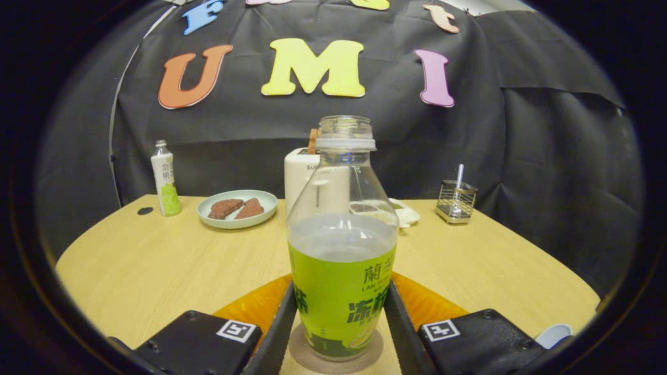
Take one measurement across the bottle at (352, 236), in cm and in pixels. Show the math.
True size ≈ 5.6 cm
Endpoints: (288, 241), (397, 234)
Size in pixels = √((397 - 288)² + (241 - 234)²) = 109 px
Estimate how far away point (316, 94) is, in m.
0.544
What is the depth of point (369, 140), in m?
0.103
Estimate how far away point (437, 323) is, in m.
0.065
